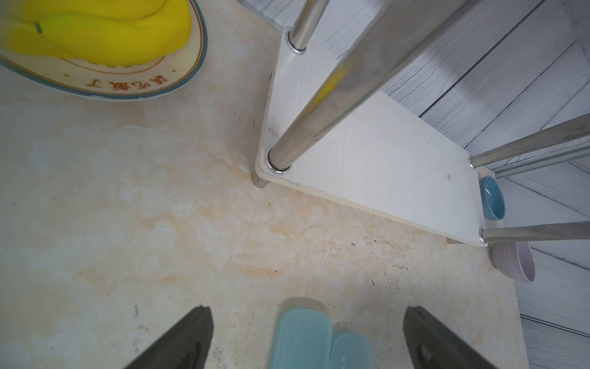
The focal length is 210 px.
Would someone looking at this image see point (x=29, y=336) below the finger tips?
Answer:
yes
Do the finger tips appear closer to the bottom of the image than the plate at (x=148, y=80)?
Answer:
yes
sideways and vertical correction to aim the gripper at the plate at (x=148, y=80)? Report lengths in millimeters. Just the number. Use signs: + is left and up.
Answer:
[162, 92]
